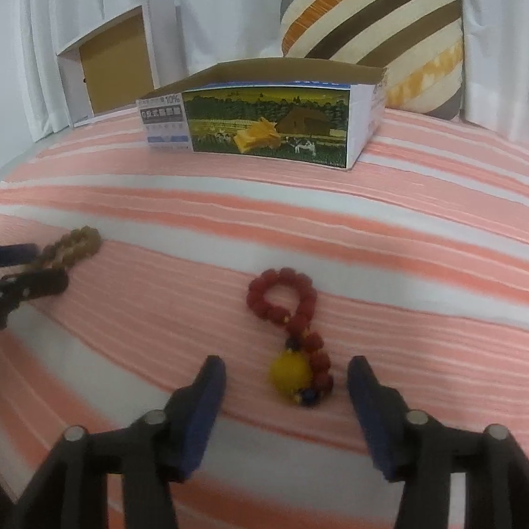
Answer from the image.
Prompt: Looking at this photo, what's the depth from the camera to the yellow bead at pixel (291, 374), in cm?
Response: Approximately 11.3 centimetres

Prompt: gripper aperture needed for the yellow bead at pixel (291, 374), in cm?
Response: Approximately 1.7 centimetres

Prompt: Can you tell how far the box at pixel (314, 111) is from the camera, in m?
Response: Approximately 0.223 metres

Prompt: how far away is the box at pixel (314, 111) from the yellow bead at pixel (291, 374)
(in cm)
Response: Approximately 22.2 centimetres

